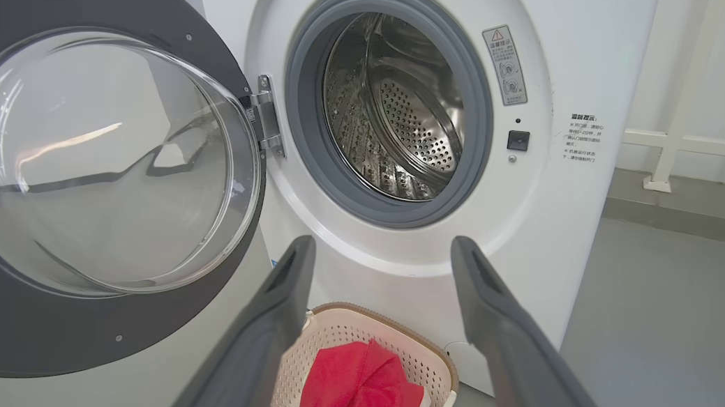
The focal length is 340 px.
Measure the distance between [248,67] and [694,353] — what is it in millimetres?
878

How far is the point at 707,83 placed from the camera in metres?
0.759

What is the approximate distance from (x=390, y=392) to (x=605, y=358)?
0.397 metres

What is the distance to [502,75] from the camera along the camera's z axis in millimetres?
330

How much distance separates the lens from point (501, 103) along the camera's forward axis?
1.127 ft

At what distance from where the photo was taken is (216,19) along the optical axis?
0.492 m

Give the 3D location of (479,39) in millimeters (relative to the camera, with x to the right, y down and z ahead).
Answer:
(116, -163, 327)

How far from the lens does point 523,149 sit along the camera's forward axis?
348 millimetres

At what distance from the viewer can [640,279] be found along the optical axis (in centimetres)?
70.5

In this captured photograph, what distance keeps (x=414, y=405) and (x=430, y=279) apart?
0.164 meters

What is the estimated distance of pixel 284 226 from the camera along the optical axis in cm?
63.9

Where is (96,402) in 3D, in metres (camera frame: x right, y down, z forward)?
(-0.465, 0.349, 0.599)

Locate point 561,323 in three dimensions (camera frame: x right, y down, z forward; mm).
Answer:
(234, 141, 396)

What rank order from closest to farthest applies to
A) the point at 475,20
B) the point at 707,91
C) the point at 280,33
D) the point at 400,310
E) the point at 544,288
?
the point at 475,20
the point at 544,288
the point at 280,33
the point at 400,310
the point at 707,91

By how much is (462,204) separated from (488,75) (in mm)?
157

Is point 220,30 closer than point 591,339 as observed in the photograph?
Yes

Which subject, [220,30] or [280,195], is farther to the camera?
[280,195]

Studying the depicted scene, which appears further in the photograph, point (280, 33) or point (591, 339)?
point (591, 339)

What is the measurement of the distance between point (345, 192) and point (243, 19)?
288 millimetres

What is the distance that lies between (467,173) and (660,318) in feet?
1.826

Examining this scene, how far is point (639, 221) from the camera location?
85.1 centimetres

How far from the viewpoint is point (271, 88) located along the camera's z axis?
520 mm

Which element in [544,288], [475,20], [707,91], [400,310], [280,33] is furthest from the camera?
[707,91]
